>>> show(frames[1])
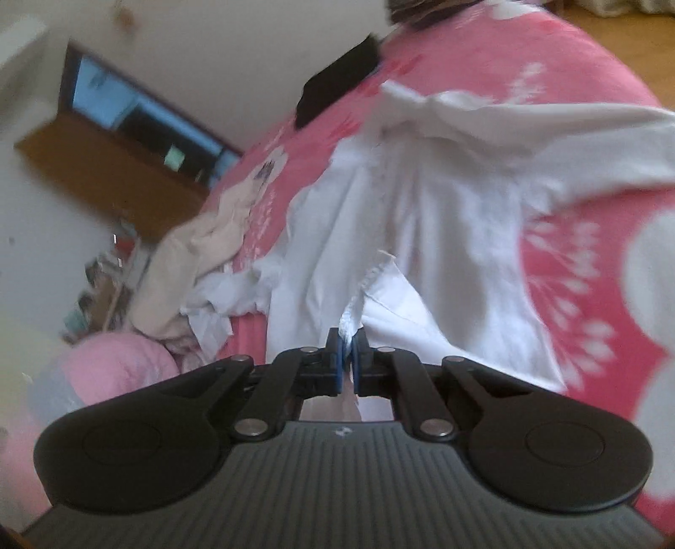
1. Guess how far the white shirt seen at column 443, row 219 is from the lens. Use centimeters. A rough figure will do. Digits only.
29
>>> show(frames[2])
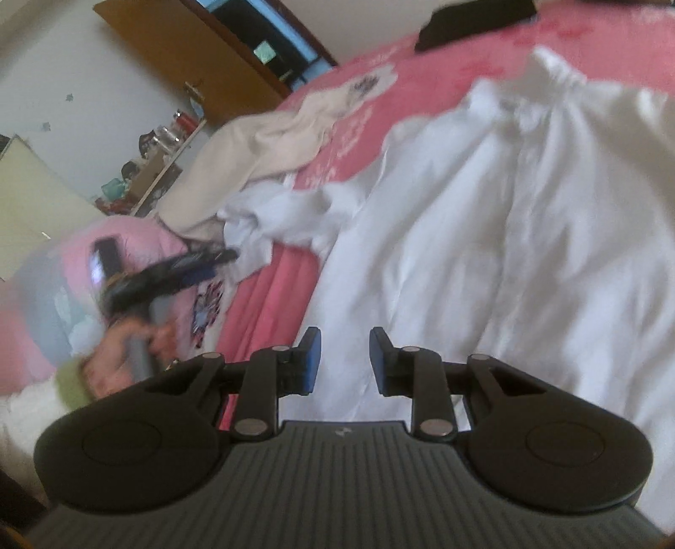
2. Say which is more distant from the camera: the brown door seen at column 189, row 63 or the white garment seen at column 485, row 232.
brown door
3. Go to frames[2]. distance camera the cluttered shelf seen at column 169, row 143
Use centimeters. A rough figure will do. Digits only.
173
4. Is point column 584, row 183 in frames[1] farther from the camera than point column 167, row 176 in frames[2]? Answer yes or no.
no
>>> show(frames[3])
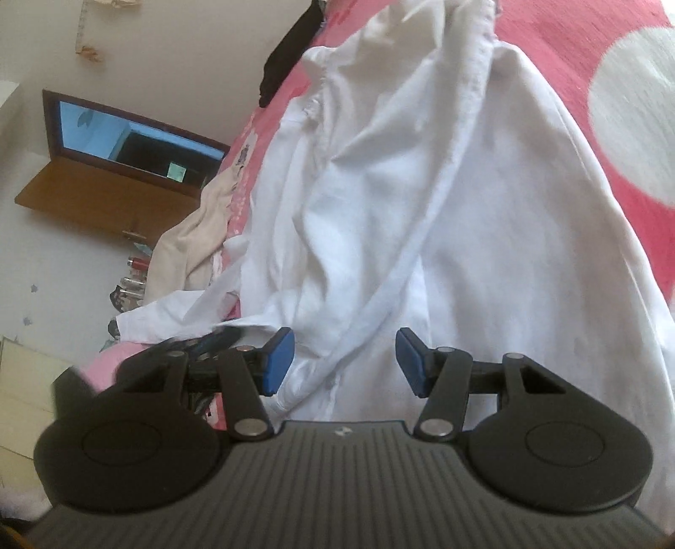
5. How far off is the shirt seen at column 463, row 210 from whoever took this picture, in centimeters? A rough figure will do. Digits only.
15
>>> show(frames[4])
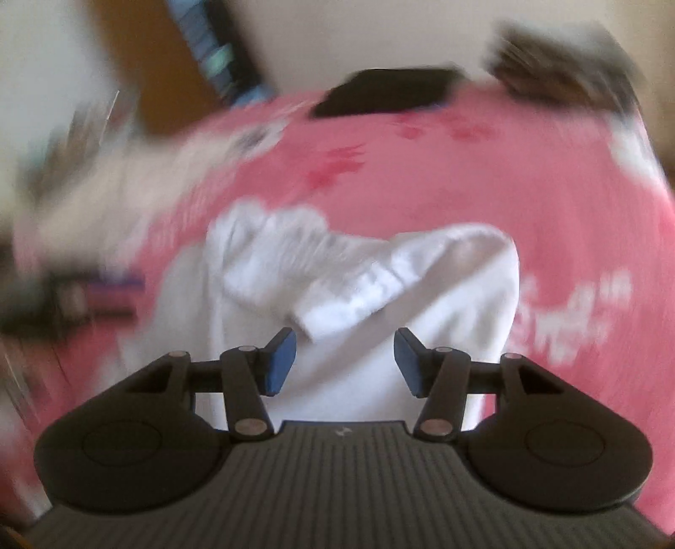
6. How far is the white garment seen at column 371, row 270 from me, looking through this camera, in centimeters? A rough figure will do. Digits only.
24
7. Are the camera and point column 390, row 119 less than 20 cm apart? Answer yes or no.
no
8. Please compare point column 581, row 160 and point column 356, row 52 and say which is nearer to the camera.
point column 581, row 160
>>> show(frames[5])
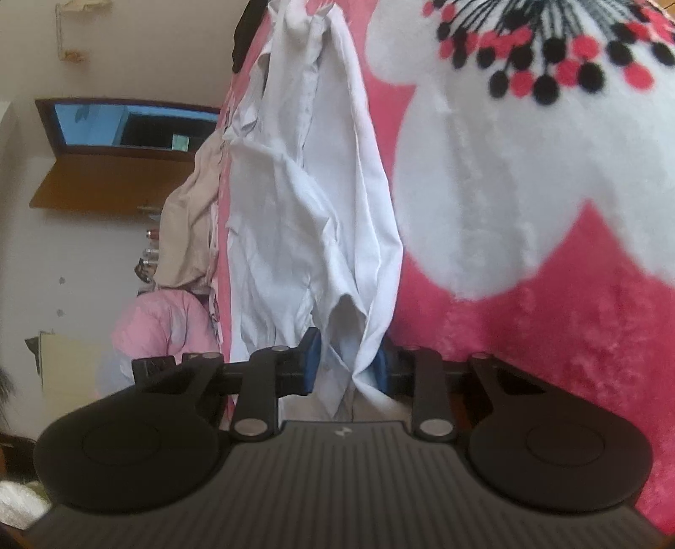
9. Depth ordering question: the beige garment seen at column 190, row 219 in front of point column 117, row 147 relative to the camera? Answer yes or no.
yes
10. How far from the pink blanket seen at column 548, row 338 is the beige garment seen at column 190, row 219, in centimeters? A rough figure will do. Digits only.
82
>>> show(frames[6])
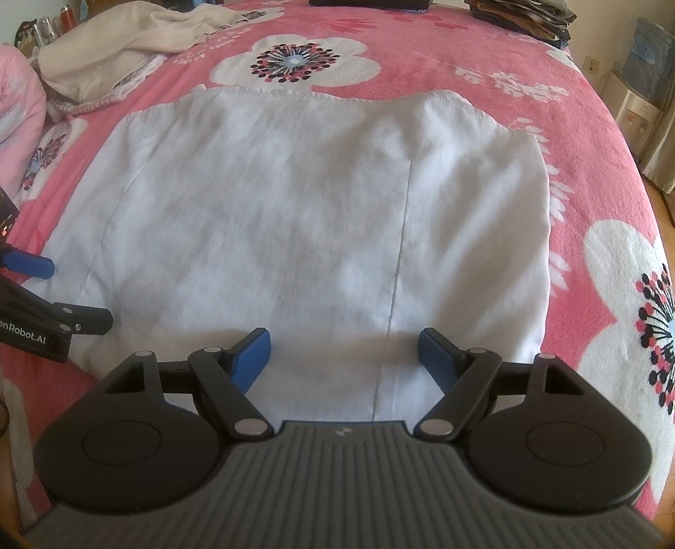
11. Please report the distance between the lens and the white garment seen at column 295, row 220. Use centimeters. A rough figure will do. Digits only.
19
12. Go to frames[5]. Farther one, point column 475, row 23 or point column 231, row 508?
point column 475, row 23
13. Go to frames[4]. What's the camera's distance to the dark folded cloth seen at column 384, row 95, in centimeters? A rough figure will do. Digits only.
57
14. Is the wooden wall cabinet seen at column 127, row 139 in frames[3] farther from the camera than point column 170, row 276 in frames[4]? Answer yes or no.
yes
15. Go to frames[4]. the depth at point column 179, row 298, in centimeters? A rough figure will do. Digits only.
35
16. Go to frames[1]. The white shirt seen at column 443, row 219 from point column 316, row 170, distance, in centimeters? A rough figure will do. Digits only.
35
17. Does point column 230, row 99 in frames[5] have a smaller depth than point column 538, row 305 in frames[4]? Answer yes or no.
no
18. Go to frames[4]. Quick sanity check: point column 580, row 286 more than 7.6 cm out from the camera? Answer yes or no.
yes
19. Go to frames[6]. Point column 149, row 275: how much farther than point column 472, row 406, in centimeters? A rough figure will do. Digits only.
11
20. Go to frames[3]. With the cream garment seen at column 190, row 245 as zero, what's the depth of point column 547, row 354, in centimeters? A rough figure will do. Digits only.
-55
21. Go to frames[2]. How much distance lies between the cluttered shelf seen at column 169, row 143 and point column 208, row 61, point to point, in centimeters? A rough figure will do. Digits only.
70
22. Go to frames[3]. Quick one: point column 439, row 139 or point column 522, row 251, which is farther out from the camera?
point column 439, row 139
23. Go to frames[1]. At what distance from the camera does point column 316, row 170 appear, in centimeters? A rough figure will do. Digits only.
58
